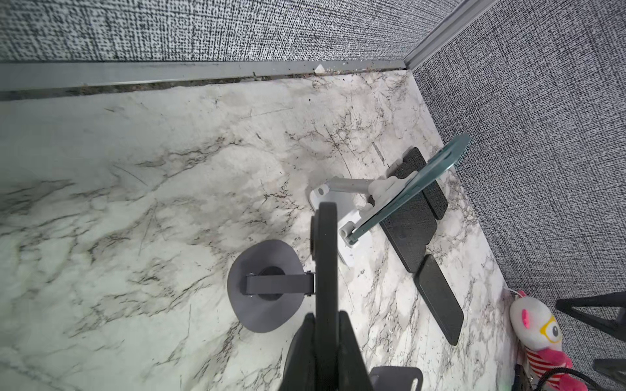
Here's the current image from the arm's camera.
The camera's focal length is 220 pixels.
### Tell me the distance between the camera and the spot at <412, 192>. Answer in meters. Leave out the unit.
0.182

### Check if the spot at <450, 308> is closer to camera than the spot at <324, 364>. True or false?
false

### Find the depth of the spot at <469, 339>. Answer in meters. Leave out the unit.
0.431

